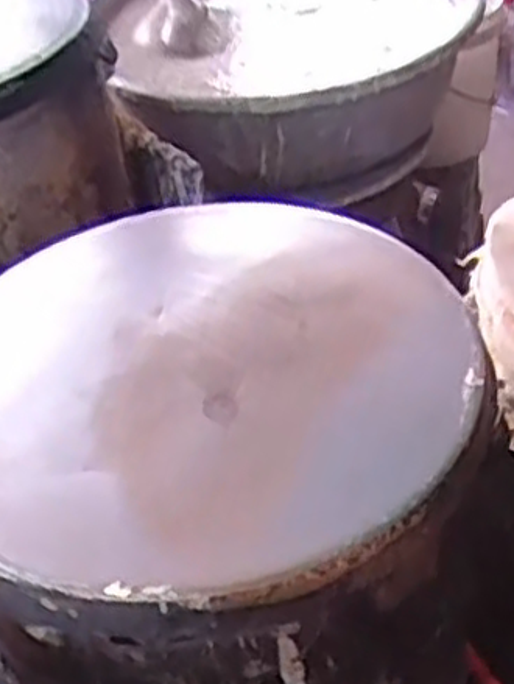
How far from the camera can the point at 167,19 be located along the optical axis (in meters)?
1.466

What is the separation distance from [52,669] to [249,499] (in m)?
0.161

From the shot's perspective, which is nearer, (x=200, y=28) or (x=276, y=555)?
(x=276, y=555)

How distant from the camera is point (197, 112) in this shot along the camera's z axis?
127.6 centimetres

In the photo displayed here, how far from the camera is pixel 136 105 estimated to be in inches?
51.59

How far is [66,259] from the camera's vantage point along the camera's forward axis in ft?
2.594

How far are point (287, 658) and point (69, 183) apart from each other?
629 millimetres

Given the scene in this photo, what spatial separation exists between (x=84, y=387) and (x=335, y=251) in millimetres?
216

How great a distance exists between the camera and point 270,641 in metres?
0.585

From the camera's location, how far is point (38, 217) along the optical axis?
1085mm

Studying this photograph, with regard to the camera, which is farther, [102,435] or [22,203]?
[22,203]

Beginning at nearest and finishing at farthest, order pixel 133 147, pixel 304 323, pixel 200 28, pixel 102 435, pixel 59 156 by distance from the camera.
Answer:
pixel 102 435, pixel 304 323, pixel 59 156, pixel 133 147, pixel 200 28

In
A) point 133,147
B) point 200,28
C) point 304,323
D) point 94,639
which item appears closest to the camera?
point 94,639

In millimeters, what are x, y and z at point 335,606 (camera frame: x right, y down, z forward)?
(45, 153, 582)

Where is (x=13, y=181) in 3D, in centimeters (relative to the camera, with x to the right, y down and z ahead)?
(-24.3, -16.0, 105.5)

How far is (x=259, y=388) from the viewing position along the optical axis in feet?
2.169

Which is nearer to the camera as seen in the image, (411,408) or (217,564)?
(217,564)

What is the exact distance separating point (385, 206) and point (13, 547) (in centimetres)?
101.1

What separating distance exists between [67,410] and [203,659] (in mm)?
180

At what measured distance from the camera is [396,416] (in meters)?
0.648

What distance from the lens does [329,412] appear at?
2.156 feet

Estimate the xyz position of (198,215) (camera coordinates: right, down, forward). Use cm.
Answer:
(-4.5, -9.9, 81.5)

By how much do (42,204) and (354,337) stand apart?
501 millimetres
